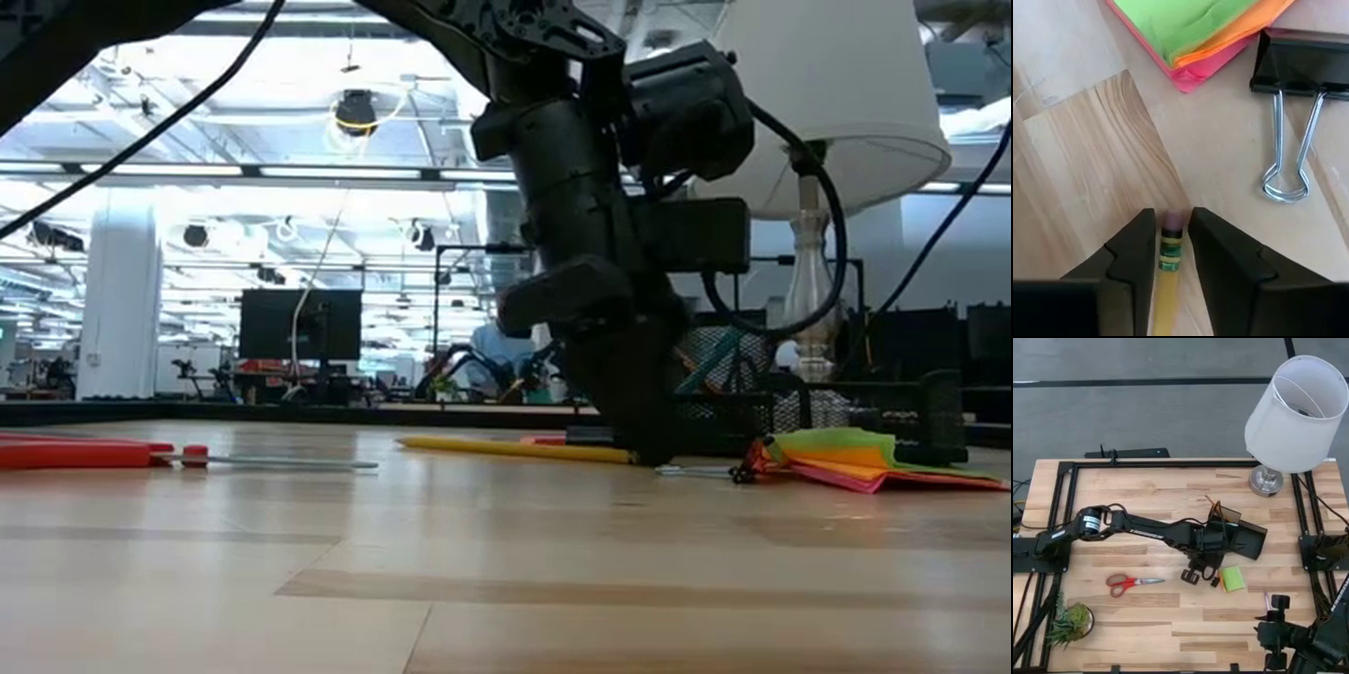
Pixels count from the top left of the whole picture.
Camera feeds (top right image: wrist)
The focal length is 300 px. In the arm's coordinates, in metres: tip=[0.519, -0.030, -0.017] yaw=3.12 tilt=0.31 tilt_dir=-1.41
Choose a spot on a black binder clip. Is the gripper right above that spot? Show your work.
Black binder clip: at (1307, 83)
Going straight down, the gripper lands at: (1176, 223)
Gap right in the picture ≈ 0.036 m
Gap up in the picture ≈ 0.045 m
Picture right, in the arm's axes = (cos(yaw), sin(yaw)) = (cos(3.12), sin(3.12)) = (-1.000, 0.022)
Picture up, in the arm's axes = (-sin(yaw), cos(yaw)) = (-0.022, -1.000)
Move = gap right · picture right + gap up · picture up = 0.036 · (-1.000, 0.022) + 0.045 · (-0.022, -1.000) = (-0.037, -0.044) m
Target = tip + move = (0.519, -0.030) + (-0.037, -0.044) = (0.482, -0.074) m
Distance to move = √((-0.037)² + (-0.044)²) = 0.057 m
Lined up (within 0.02 m)? 0.057 ≥ 0.02, so no
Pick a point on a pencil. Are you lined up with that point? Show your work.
Pencil: at (1168, 271)
Going straight down, the gripper lands at: (1176, 223)
Gap right in the picture ≈ -0.003 m
Gap up in the picture ≈ -0.011 m
Picture right, in the arm's axes = (cos(yaw), sin(yaw)) = (cos(3.12), sin(3.12)) = (-1.000, 0.022)
Picture up, in the arm's axes = (-sin(yaw), cos(yaw)) = (-0.022, -1.000)
Move = gap right · picture right + gap up · picture up = -0.003 · (-1.000, 0.022) + (-0.011) · (-0.022, -1.000) = (0.003, 0.011) m
Target = tip + move = (0.519, -0.030) + (0.003, 0.011) = (0.522, -0.019) m
Distance to move = √(0.003² + 0.011²) = 0.011 m
Lined up (within 0.02 m)? 0.011 < 0.02, so yes
